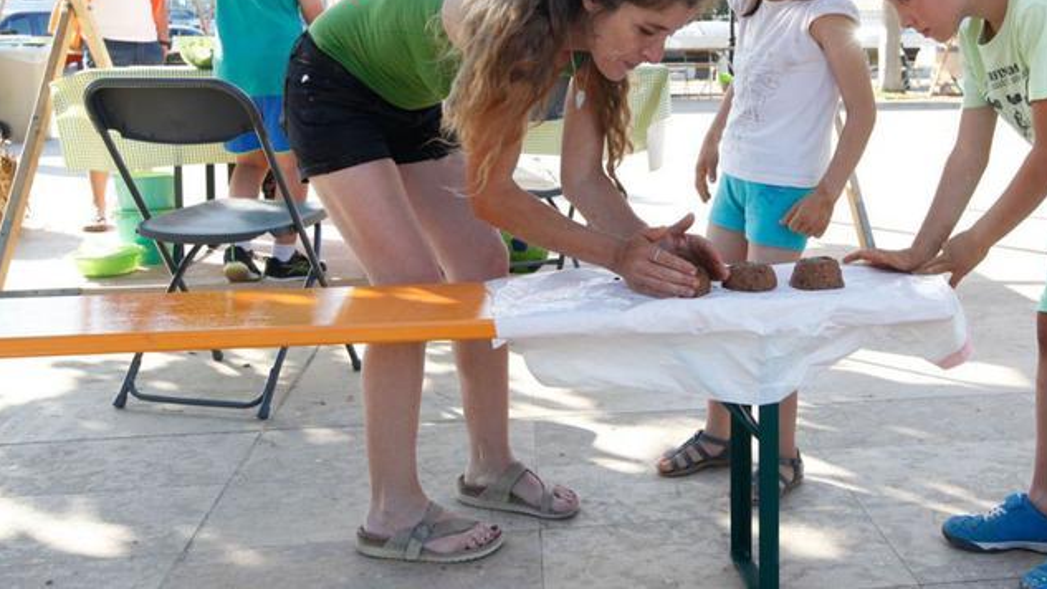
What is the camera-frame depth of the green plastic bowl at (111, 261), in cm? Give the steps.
Edges: (75, 265), (141, 256)
True size across the line of sight ≈ 29.2 cm
Size in the image = √((141 - 75)² + (265 - 256)²) = 67 px
Focal length ≈ 1180 px
Distance = focal length × true size / size in the image = 1180 × 29.2 / 67 = 514.3 cm
